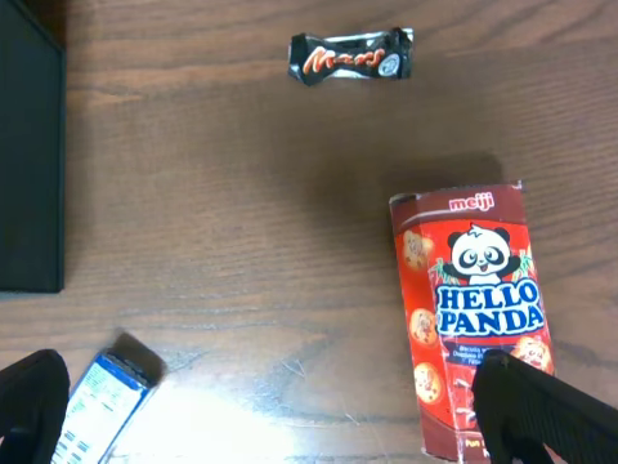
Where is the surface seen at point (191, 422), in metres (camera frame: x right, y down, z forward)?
(-0.073, 0.118, 0.254)

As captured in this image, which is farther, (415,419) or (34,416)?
(415,419)

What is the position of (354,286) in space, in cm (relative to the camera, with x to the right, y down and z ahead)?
(2.8, 3.5, 27.1)

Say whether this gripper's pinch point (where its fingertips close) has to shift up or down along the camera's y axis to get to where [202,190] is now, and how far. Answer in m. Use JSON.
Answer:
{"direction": "up", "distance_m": 0.063}

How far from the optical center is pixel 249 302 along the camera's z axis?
0.877 ft

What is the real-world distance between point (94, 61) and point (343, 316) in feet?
0.836

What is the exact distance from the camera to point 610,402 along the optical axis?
265 mm

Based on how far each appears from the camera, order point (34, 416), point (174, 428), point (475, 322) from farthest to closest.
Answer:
point (174, 428)
point (475, 322)
point (34, 416)

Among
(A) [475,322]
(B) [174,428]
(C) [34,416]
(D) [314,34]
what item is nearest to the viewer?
(C) [34,416]

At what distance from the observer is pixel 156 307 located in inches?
10.42

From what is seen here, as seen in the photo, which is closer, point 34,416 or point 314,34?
point 34,416

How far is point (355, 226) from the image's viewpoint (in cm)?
27.8

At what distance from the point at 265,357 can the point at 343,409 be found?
0.056 metres

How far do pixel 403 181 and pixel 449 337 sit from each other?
0.106 meters

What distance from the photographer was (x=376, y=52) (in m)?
0.275

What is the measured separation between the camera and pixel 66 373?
9.4 cm

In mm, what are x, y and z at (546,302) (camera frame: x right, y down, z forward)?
(147, 44, 274)

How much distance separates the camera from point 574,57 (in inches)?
11.92

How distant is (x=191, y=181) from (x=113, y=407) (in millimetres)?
149

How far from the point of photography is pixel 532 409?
0.076 metres

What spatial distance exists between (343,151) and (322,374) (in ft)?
0.478

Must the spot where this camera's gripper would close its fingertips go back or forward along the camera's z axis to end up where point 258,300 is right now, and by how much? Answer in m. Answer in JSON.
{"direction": "forward", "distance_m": 0.173}

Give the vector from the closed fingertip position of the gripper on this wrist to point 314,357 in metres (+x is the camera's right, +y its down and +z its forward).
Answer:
(0.012, 0.044, 0.169)

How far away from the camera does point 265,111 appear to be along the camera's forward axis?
0.950 ft

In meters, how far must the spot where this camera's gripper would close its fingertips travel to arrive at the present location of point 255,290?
0.176

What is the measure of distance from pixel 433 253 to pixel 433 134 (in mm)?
97

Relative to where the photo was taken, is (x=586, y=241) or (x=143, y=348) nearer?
(x=143, y=348)
